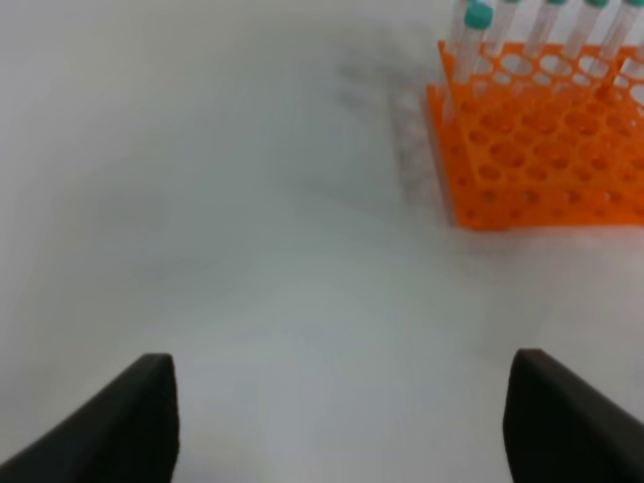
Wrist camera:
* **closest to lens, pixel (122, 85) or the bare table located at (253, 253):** The bare table located at (253, 253).
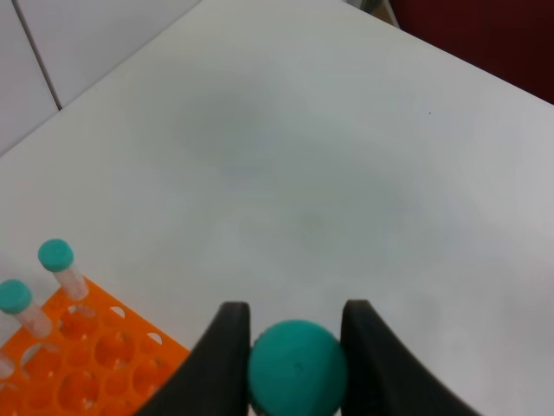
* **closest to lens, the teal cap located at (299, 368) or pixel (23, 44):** The teal cap located at (299, 368).
